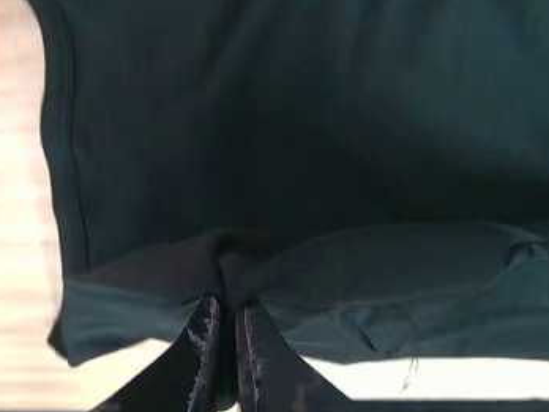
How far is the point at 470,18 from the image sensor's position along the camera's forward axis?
0.267m

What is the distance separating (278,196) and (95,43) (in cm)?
11.0

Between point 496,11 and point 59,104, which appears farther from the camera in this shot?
point 59,104

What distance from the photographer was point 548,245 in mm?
299

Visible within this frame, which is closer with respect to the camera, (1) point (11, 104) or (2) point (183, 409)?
(2) point (183, 409)

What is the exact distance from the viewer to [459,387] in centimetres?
35.4

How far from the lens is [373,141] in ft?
0.952

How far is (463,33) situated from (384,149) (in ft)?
0.196

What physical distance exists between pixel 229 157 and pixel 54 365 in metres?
0.170

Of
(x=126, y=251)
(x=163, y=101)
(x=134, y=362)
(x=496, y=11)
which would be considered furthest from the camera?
(x=134, y=362)

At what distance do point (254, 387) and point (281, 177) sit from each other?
0.709 ft

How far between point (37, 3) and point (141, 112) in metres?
0.065

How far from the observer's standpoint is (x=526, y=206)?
30.2 cm

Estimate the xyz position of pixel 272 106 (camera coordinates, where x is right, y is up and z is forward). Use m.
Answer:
(-0.001, 0.045, 0.286)

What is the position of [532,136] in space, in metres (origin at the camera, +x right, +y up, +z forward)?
(0.117, 0.031, 0.287)

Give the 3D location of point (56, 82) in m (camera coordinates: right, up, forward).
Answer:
(-0.101, 0.057, 0.284)

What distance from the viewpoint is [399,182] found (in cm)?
29.8

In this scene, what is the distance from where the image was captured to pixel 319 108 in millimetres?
285

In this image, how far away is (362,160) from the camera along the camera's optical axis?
29.5 cm

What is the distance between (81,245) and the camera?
0.319 m

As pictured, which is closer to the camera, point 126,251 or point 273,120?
point 273,120

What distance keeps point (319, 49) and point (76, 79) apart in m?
0.112

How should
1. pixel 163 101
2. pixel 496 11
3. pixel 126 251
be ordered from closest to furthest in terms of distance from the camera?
pixel 496 11 < pixel 163 101 < pixel 126 251
